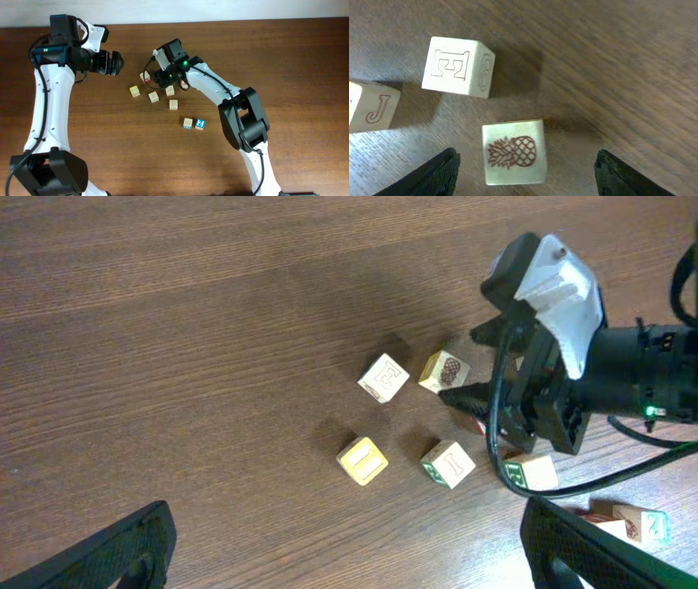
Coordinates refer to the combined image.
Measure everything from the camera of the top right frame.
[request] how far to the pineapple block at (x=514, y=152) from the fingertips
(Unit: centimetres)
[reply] It measures 0.7 centimetres.
